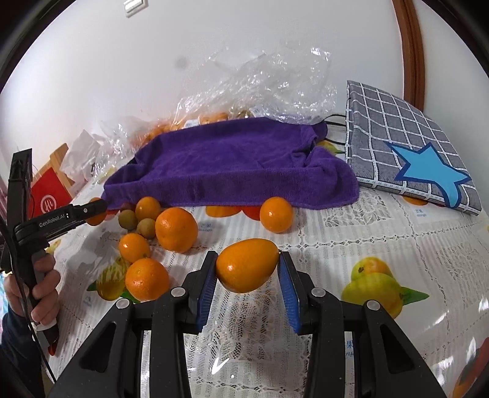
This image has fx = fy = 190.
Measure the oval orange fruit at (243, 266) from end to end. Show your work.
True size ≈ 4.0 cm
Edges: (218, 278), (279, 251)
Size in pixels = √((279 − 218)² + (278 − 251)²) = 67 px
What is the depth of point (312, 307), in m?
0.068
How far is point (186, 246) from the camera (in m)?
0.164
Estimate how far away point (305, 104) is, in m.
0.316
